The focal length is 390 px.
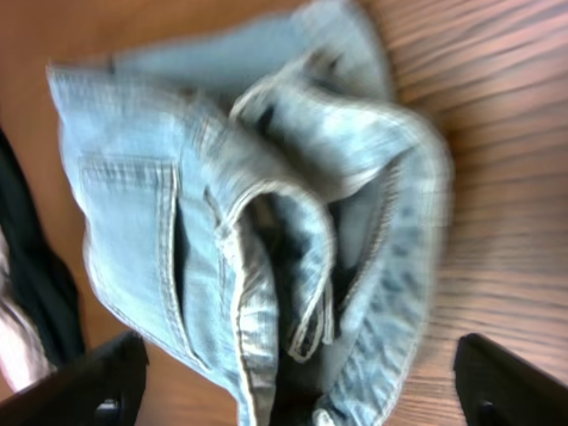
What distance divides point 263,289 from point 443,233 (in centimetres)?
10.1

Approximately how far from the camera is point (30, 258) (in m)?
0.534

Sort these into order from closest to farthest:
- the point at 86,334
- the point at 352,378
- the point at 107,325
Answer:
the point at 352,378
the point at 107,325
the point at 86,334

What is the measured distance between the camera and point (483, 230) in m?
0.192

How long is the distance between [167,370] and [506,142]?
1.360 feet

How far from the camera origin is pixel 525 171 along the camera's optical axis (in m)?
0.172

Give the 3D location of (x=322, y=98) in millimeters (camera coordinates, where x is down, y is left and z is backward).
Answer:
(-57, -19, -191)

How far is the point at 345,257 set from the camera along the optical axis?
210 millimetres

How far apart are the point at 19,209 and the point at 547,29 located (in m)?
0.596

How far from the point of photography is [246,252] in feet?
0.591

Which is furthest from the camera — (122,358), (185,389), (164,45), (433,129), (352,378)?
(185,389)

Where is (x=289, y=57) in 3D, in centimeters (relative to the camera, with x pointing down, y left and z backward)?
(-9.1, -0.3, -22.7)

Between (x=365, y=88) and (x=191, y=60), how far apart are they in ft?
0.439

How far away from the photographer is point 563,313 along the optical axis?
0.181m

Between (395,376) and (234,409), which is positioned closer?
(395,376)

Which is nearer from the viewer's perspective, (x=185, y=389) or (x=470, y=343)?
(x=470, y=343)

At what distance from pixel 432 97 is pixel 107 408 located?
7.12 inches

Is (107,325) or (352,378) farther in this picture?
(107,325)

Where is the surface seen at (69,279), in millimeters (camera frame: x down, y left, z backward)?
(88, 281, -518)

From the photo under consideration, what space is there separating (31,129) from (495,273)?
50.2cm

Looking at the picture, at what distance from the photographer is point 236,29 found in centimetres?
24.5

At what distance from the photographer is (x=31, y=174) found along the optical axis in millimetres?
502

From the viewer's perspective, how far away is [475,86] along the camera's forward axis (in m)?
0.174
